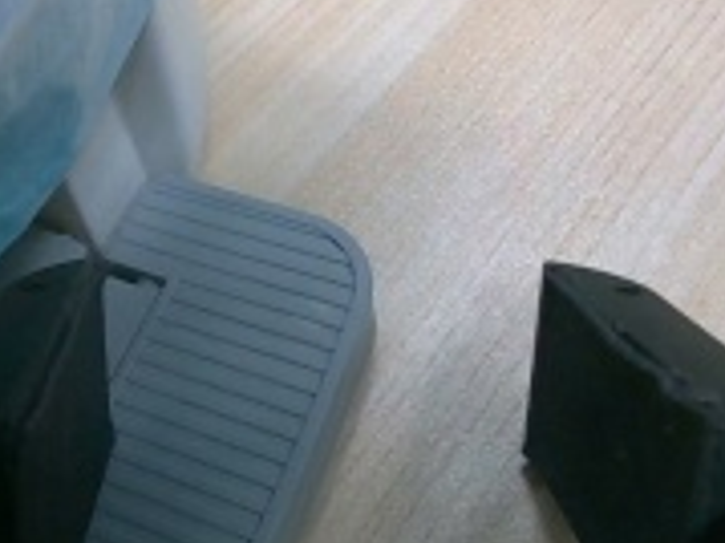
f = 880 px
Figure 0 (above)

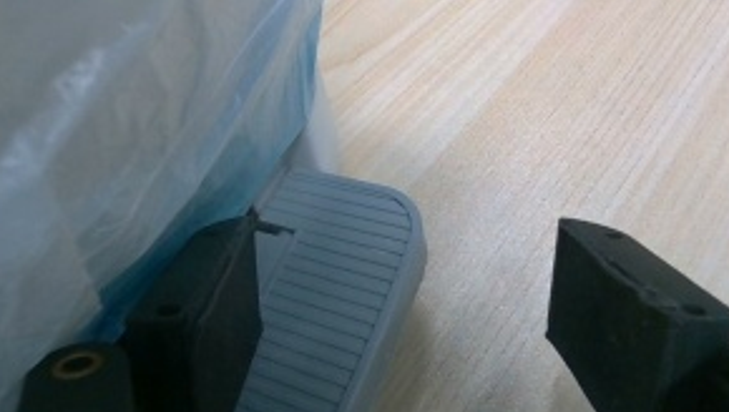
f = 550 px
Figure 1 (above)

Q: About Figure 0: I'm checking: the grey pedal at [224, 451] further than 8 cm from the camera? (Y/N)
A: Y.
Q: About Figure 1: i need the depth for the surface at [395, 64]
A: Roughly 19.3 cm.
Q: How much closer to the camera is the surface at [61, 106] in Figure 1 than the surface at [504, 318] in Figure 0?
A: 5.9 cm.
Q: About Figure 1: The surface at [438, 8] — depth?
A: Roughly 20.8 cm.
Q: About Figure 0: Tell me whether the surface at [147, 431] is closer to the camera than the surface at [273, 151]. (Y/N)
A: Y.
